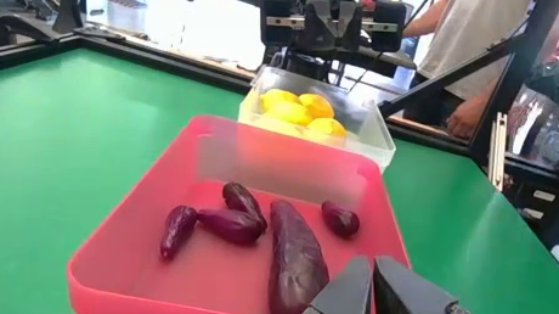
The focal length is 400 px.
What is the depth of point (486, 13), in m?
1.205
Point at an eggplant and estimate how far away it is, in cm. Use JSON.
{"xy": [299, 280], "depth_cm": 26.6}
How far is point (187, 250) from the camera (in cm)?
31.2
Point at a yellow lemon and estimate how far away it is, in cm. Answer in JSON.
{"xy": [312, 100], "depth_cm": 60.9}
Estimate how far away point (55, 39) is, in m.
0.583
